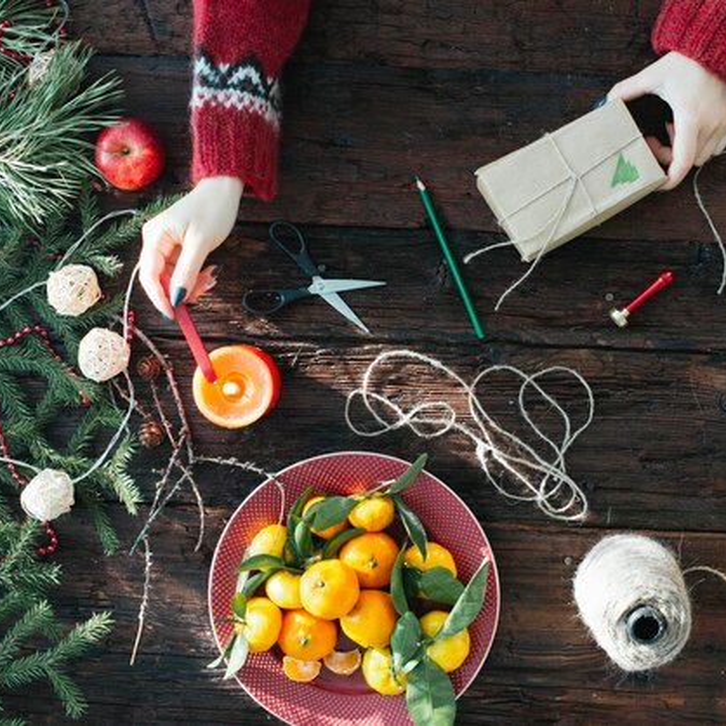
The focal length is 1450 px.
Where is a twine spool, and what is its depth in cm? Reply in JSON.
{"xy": [634, 601], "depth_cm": 130.3}
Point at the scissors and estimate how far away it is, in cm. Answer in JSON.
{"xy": [311, 270], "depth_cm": 144.3}
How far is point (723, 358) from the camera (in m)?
1.46
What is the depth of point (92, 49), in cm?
145.1
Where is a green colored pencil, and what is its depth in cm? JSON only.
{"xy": [448, 257], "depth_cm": 144.0}
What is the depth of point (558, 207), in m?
1.39
